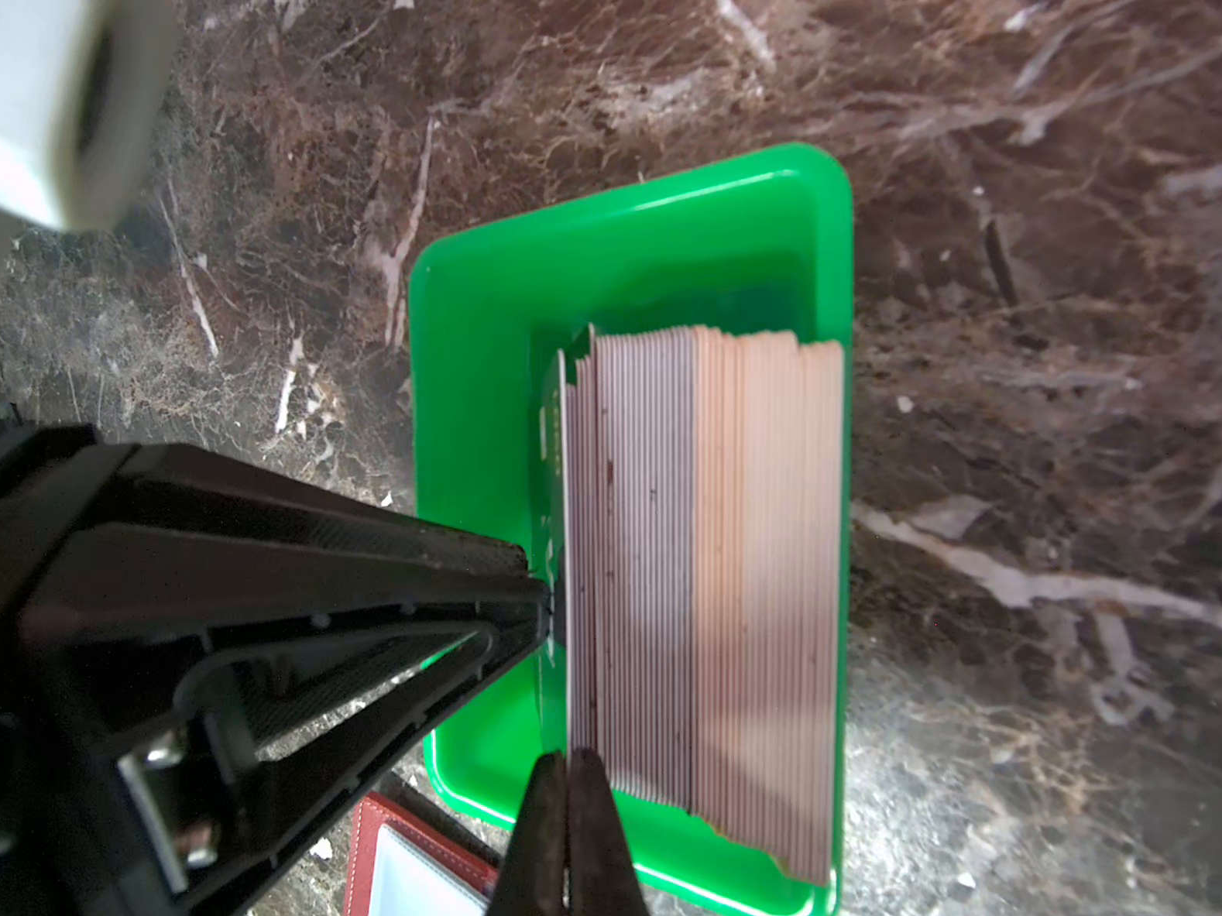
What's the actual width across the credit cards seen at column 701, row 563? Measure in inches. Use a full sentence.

The breadth of the credit cards seen at column 701, row 563 is about 1.9 inches.

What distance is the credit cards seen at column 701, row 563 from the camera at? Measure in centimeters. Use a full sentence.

The credit cards seen at column 701, row 563 has a depth from the camera of 9.3 centimeters.

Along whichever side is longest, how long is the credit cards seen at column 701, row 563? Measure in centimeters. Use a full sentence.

Lengthwise, the credit cards seen at column 701, row 563 comes in at around 8.3 centimeters.

